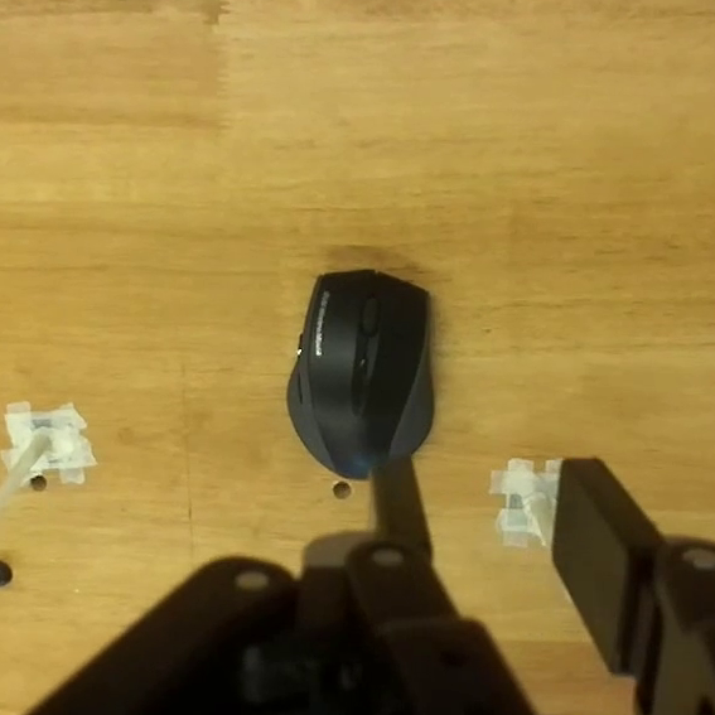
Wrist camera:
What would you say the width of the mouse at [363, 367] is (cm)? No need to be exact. 7 centimetres.
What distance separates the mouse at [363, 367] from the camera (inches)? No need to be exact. 17 inches.
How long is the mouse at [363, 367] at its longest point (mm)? 101 millimetres.
